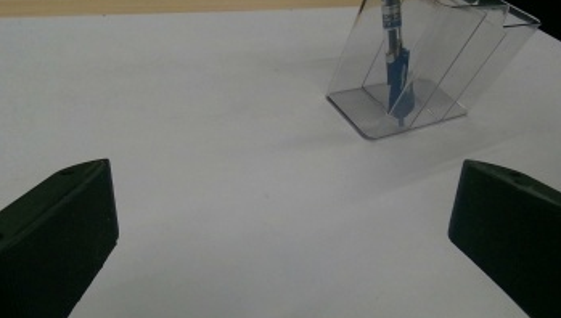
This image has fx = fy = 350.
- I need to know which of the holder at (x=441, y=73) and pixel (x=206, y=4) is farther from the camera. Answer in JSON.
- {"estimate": "pixel (x=206, y=4)"}
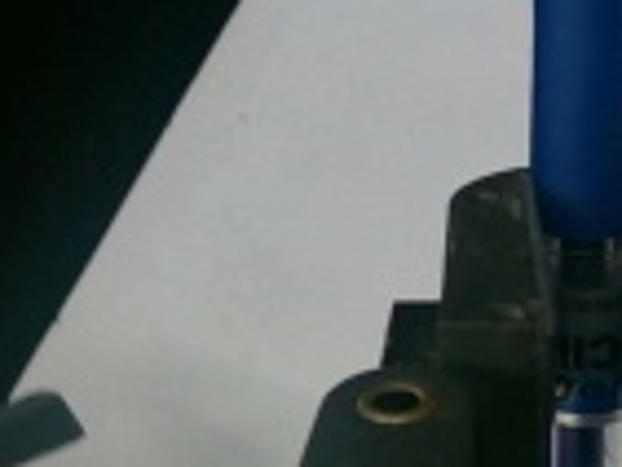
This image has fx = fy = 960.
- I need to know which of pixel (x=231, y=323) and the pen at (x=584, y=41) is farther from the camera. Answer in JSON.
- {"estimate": "pixel (x=231, y=323)"}
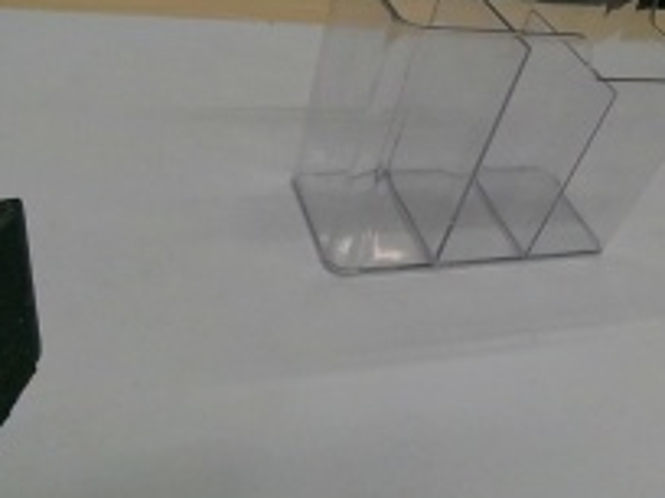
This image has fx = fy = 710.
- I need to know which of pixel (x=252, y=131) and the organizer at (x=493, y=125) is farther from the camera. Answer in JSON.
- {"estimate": "pixel (x=252, y=131)"}
